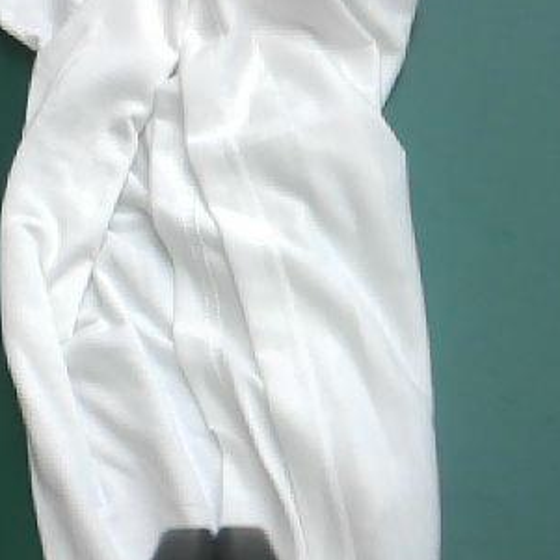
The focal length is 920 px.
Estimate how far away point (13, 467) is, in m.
0.384
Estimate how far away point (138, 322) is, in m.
0.395
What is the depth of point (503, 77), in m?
0.421
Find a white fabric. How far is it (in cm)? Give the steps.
Position in the image: (213, 289)
Edges: (5, 333), (425, 321)
Apparent size = √((425 - 5)² + (333 - 321)²) = 420 px
True size ≈ 17.7 cm
Distance from the camera = focal length × true size / apparent size = 920 × 17.7 / 420 = 38.8 cm
